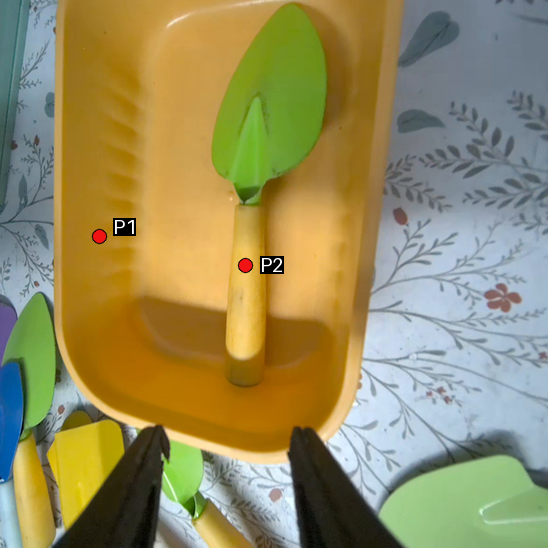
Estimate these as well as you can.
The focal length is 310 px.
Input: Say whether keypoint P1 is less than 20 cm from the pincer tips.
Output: yes
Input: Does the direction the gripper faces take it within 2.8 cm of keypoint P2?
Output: yes
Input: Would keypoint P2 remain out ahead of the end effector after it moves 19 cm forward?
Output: no
